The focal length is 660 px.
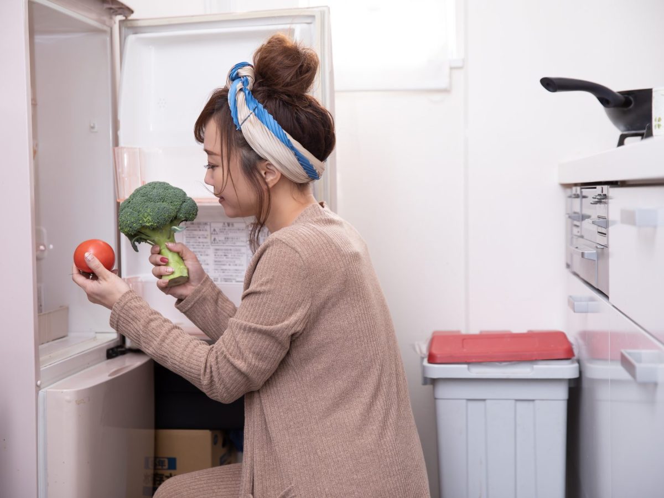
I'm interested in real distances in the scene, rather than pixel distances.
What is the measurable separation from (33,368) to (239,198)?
55 cm

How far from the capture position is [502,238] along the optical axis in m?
1.86

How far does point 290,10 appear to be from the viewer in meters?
1.54

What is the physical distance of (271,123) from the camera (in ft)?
3.56

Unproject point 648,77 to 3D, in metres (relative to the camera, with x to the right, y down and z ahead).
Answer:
(0.86, -0.46, 1.78)

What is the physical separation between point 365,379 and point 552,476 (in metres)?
0.74

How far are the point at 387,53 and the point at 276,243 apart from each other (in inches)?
40.8

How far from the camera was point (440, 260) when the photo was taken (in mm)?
1904

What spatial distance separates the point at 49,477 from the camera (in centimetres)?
130

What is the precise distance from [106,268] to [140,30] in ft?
2.28

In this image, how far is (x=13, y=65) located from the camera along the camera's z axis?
1254 mm

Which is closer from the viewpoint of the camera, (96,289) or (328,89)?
(96,289)

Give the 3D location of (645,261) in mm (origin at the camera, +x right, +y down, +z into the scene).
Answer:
(471, 19, 986)

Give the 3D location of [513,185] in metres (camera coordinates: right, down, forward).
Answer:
(0.51, -0.18, 1.85)

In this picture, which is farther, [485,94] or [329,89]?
[485,94]

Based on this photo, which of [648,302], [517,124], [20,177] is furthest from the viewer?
[517,124]

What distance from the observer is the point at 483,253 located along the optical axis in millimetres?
1874

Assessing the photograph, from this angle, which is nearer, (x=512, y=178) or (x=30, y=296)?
(x=30, y=296)

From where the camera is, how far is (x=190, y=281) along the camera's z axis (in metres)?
1.31

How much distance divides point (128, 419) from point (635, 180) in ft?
3.92

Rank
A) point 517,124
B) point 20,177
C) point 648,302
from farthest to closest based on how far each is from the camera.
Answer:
point 517,124 > point 20,177 > point 648,302

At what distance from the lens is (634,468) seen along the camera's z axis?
108 cm

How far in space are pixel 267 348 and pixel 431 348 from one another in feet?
2.21
